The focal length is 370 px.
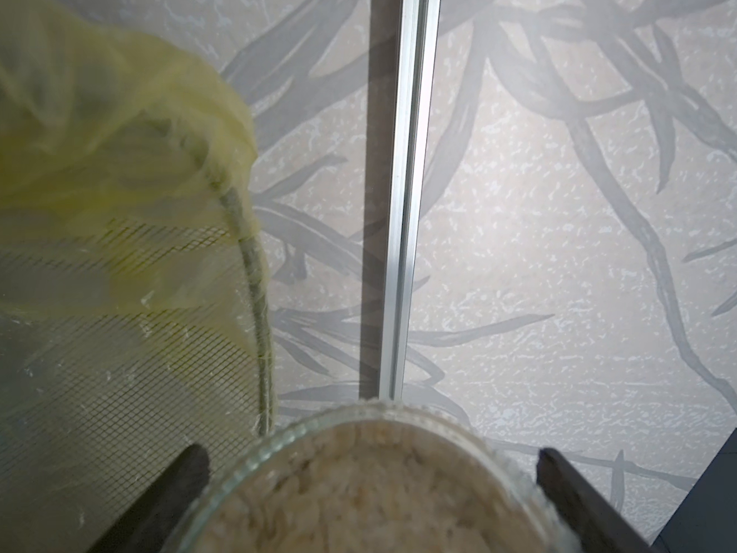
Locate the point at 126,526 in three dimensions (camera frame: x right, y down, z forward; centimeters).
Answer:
(-4.3, 4.1, 7.1)

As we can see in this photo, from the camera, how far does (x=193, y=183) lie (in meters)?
0.139

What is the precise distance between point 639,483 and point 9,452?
83.5 centimetres

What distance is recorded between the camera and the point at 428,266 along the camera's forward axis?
16.91 inches

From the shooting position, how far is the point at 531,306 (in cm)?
46.0

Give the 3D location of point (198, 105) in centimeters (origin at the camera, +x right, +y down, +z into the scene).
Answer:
(-4.7, -4.4, 10.3)

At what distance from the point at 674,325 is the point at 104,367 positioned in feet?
1.993

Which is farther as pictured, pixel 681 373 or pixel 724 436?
pixel 724 436

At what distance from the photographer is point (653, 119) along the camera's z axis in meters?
0.348

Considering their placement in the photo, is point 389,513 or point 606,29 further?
point 606,29

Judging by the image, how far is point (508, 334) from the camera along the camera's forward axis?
19.02 inches

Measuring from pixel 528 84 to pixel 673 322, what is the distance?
36.4 cm

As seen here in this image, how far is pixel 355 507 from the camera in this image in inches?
3.13

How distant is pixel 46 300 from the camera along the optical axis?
18.9 centimetres

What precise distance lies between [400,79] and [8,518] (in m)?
0.360

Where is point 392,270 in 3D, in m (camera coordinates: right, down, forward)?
(0.026, -0.007, 0.386)

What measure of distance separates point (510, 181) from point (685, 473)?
626 millimetres

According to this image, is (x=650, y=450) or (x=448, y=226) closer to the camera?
(x=448, y=226)

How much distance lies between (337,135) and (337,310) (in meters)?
0.195

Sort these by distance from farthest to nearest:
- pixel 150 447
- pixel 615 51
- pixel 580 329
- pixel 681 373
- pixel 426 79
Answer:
pixel 681 373
pixel 580 329
pixel 615 51
pixel 426 79
pixel 150 447

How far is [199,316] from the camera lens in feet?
0.684

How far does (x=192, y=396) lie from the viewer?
0.228m

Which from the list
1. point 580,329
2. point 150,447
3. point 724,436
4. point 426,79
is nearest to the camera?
point 150,447
